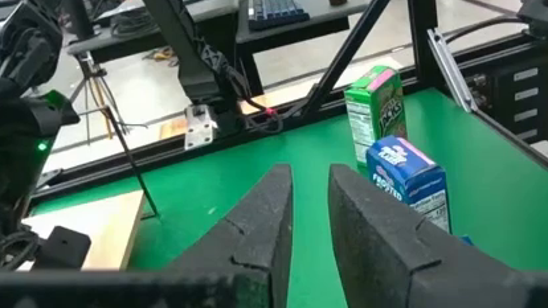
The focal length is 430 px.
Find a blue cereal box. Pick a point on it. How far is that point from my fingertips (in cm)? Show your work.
Where the fingertips would meet: at (311, 181), depth ≈ 11.0 cm
Blue cereal box: at (407, 175), depth ≈ 37.0 cm
Forward = object depth - fingertip depth = 37.0 - 11.0 = 26.0 cm
Right of the fingertips ≈ 10.7 cm
Down from the fingertips ≈ 4.0 cm
Straight-line distance = sqrt(forward^2 + right^2 + down^2) = sqrt(26.0^2 + 10.7^2 + 4.0^2) = 28.4 cm
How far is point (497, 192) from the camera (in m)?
0.496
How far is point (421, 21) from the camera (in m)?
0.717
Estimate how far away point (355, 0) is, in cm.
116.2
